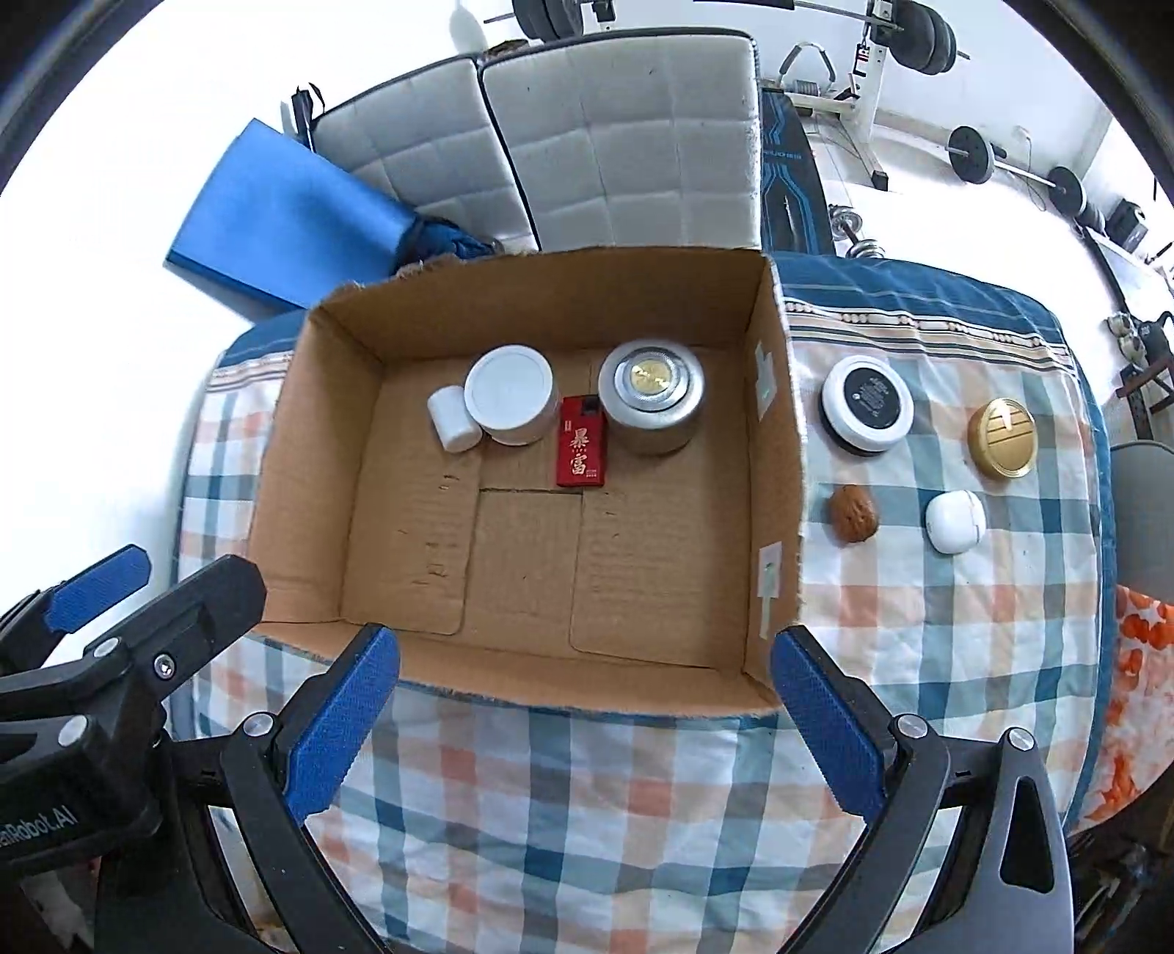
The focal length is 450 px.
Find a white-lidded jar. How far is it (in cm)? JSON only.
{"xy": [510, 392], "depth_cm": 30.7}
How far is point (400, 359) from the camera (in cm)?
37.4
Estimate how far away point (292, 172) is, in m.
0.491
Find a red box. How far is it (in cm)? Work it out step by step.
Position in the image: (581, 450)
Opposite edges: (580, 487), (583, 395)
Size in the image = √((583 − 580)² + (487 − 395)²) = 92 px
Real size ≈ 6.8 cm
Depth = focal length × real size ÷ size in the image = 450 × 6.8 ÷ 92 = 33.3 cm
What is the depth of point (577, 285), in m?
0.273
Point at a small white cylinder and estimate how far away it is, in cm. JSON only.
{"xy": [453, 420], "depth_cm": 31.8}
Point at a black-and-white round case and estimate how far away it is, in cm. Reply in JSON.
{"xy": [868, 403], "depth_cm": 26.9}
